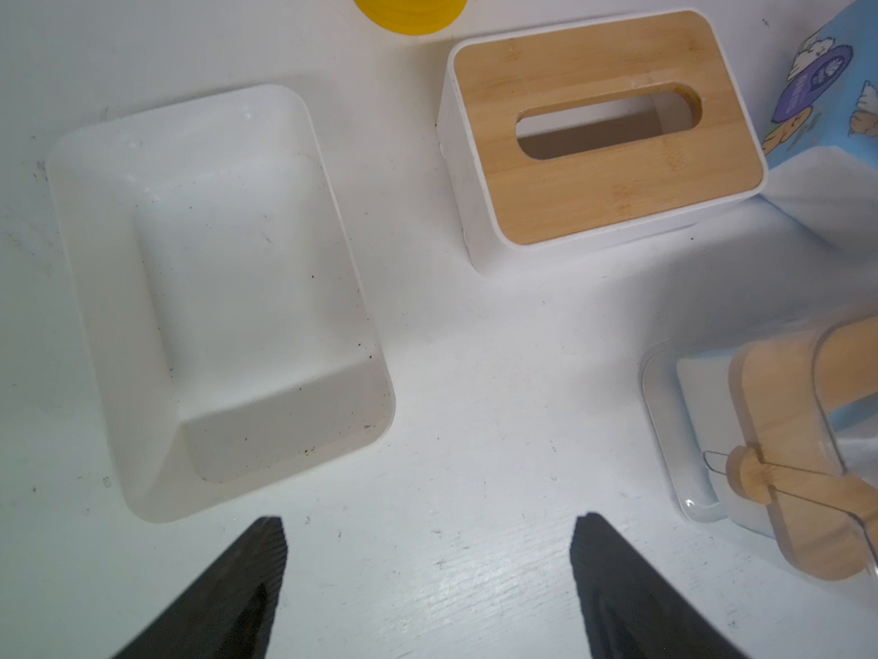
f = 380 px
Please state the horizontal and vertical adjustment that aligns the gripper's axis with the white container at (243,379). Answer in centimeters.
You'd move 11.4 centimetres to the left and 4.4 centimetres down.
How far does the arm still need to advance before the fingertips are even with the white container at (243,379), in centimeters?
Estimated 12.6 centimetres.
